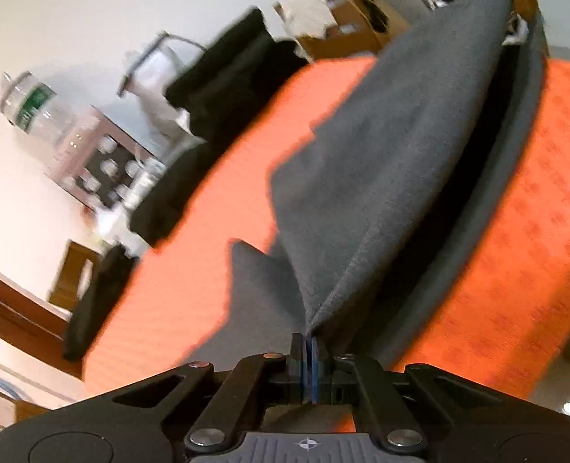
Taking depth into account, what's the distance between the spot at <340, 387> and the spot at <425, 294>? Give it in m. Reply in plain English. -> The 3D distance between the spot at <340, 387> and the spot at <425, 294> comes to 0.122 m.
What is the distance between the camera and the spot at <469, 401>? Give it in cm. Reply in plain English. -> Looking through the camera, the spot at <469, 401> is about 6.8 cm away.
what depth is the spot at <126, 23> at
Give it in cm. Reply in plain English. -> Measured from the camera, the spot at <126, 23> is 103.1 cm away.
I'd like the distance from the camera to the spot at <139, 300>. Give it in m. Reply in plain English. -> The spot at <139, 300> lies at roughly 0.536 m from the camera.
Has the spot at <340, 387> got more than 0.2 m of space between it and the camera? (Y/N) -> N
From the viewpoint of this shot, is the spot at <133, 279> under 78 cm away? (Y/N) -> Y
